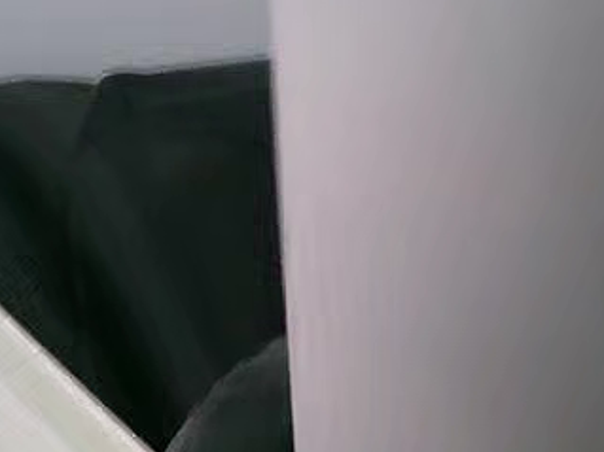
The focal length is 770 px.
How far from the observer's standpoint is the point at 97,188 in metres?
0.298

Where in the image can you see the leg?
[538, 267]

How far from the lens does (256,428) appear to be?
6.5 centimetres

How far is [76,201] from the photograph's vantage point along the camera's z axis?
0.290m

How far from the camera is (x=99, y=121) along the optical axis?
0.362 metres

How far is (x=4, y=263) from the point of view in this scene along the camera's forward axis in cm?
25.4

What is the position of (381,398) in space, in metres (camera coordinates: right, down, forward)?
(0.005, 0.012, 0.051)

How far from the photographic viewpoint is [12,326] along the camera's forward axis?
0.671ft

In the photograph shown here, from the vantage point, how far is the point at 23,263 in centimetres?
25.3

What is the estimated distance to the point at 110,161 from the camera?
31.9 centimetres
